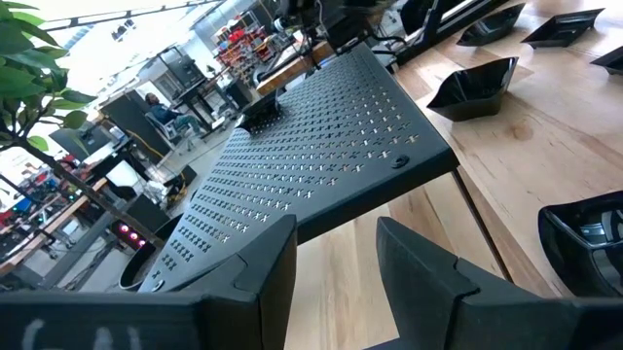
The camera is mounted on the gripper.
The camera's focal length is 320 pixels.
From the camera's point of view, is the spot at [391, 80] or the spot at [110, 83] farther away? the spot at [110, 83]
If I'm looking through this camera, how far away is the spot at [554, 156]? 28.3 cm
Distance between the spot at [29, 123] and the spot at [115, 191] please 425.5 cm
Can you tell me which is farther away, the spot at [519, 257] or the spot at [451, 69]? the spot at [451, 69]
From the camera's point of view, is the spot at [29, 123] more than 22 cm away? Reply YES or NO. YES
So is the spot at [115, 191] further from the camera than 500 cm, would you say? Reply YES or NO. NO
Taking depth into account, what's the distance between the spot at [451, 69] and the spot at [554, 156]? 31.2 cm
